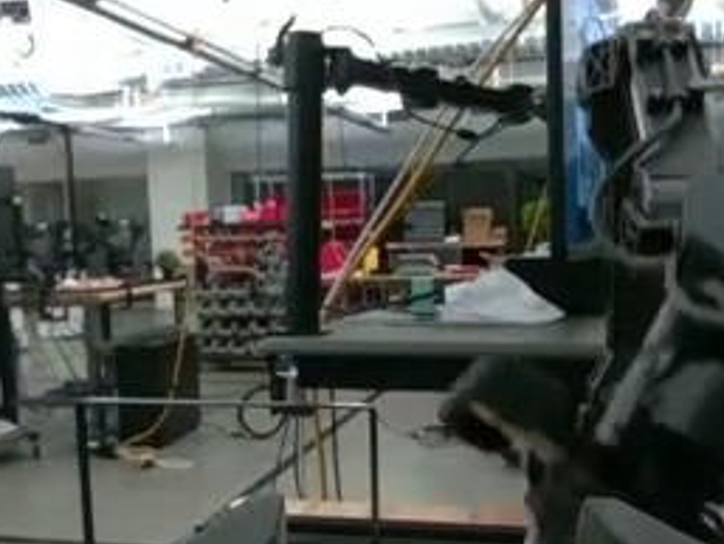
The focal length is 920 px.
Q: how much farther is point (35, 531) compared to point (581, 412)
[A] 98.8 in [B] 58.2 in [C] 284.6 in [D] 167.7 in
A: A
Q: Estimate the real-world distance between point (94, 255) and point (164, 198).
[A] 10.4 in [B] 20.0 in
A: B
Q: For point (683, 365) and point (164, 198), which is farther from the camera?
[A] point (683, 365) [B] point (164, 198)
A: B
Q: Is the camera more than 100 in away from point (94, 255)?
[A] Yes [B] No
A: A
Q: Please identify which of point (714, 288) and point (666, 536) is nearest the camera.
[A] point (666, 536) [B] point (714, 288)
A: A
